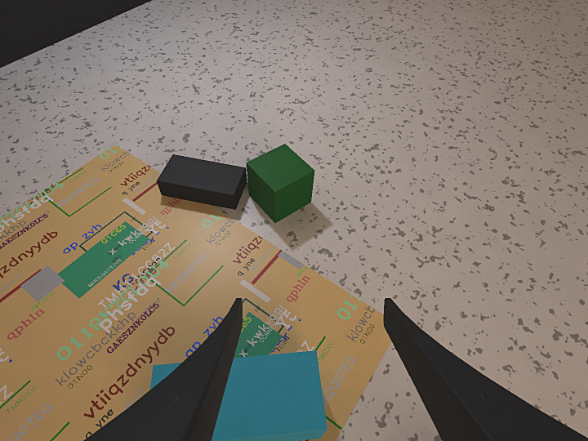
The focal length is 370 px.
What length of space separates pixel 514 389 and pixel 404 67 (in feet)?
1.627

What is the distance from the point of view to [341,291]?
1.189 ft

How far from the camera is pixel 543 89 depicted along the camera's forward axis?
59.1 cm

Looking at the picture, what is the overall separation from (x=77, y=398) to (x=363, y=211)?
12.58 inches

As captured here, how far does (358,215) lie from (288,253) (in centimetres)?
9.4

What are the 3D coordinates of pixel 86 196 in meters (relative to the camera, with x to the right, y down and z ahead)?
(-0.234, -0.027, 0.423)

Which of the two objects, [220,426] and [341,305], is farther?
[341,305]

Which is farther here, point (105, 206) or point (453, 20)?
point (453, 20)

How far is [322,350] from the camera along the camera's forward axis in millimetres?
327

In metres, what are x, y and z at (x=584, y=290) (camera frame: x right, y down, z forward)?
(0.291, 0.070, 0.374)

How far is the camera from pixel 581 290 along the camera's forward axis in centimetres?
37.4

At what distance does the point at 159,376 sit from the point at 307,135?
346 mm

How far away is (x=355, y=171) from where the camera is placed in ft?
1.523

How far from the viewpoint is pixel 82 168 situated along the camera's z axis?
17.65 inches

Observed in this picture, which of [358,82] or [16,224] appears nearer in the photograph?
[16,224]

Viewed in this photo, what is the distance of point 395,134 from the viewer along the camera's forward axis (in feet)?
1.674

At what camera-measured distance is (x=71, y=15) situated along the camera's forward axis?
2.032ft
